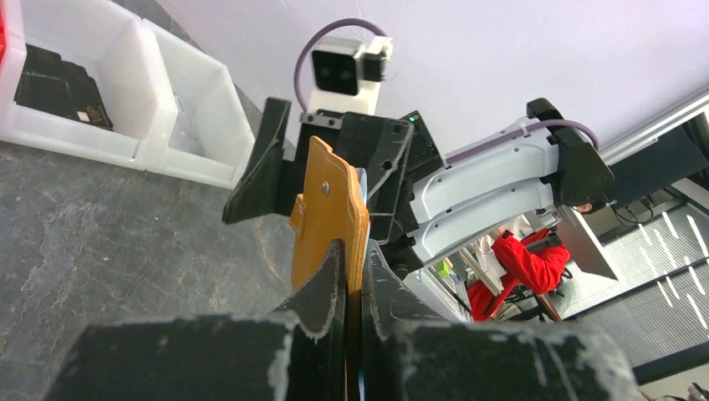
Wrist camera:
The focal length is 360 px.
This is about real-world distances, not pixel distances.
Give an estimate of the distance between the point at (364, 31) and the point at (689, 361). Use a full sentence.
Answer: Going straight from the point at (364, 31) to the point at (689, 361) covers 4497 mm.
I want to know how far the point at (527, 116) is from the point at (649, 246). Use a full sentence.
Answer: A straight line from the point at (527, 116) to the point at (649, 246) would be 5217 mm long.
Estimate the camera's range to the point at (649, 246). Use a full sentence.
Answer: The photo places the point at (649, 246) at a depth of 4391 mm.
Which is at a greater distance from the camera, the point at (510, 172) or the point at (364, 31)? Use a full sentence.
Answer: Between the point at (510, 172) and the point at (364, 31), the more distant from the lens is the point at (364, 31).
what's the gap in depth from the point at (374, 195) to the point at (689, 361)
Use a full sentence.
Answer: Behind the point at (374, 195), at a greater camera distance, sits the point at (689, 361), by 3090 mm.
